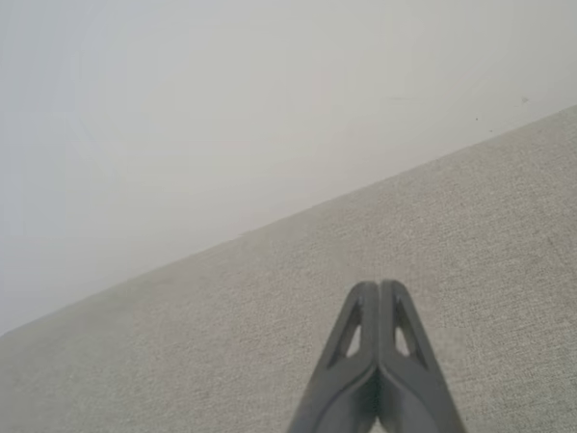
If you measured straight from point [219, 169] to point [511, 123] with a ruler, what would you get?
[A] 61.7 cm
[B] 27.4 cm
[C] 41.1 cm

C

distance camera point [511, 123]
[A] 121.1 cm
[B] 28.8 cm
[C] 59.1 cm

C

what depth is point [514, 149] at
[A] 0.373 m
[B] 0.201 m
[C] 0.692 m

A

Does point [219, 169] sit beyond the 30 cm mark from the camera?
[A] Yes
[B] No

A

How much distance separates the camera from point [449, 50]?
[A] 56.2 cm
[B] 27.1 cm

A

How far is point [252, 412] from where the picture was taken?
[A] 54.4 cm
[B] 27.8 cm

B

